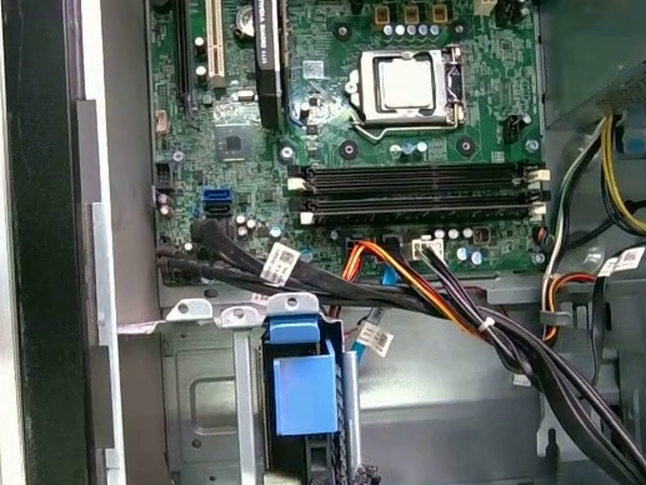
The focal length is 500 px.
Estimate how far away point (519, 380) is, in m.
0.328
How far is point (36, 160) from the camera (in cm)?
14.5
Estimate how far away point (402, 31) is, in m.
0.305
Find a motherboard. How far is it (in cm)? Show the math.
Position in the image: (320, 125)
Opposite edges: (154, 137), (539, 137)
Span in pixels = 539 - 154 = 385 px
Real span ~ 24.4 cm
Depth = focal length * real span / span in pixels = 500 * 24.4 / 385 = 31.7 cm
